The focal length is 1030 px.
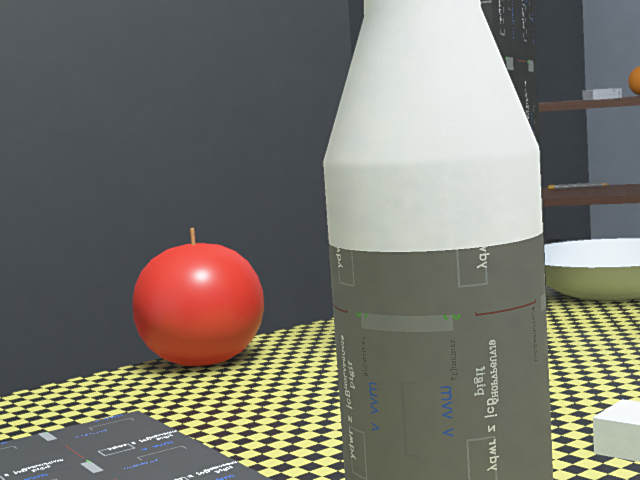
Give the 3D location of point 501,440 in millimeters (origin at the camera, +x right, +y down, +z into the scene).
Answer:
(48, 53, 270)

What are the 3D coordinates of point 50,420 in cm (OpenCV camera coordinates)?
(-14.2, 9.5, 54.0)

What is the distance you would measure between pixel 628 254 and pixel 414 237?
0.60m

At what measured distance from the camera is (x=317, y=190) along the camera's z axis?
3.774 ft

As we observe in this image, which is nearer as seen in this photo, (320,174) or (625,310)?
(625,310)

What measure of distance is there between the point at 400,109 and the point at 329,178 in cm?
3.0

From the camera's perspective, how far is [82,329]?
38.60 inches

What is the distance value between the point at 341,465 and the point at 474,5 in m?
0.23

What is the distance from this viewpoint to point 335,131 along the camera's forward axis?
0.28 m

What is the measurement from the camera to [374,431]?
0.28 meters

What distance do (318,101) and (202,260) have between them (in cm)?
56.3

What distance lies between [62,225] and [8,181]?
0.07m

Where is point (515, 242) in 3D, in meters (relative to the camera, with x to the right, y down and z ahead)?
(0.051, 0.001, 0.267)

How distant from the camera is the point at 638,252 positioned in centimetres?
81.8

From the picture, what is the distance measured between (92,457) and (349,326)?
0.686 feet

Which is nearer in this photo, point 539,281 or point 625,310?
point 539,281

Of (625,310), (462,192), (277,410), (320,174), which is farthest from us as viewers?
(320,174)

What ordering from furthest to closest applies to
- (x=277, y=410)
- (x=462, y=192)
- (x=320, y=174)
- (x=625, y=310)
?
(x=320, y=174), (x=625, y=310), (x=277, y=410), (x=462, y=192)

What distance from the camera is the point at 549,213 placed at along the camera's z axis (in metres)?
4.88

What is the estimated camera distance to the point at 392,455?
0.897 feet

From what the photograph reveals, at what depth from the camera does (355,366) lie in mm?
279

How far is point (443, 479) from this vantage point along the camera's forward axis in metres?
0.27
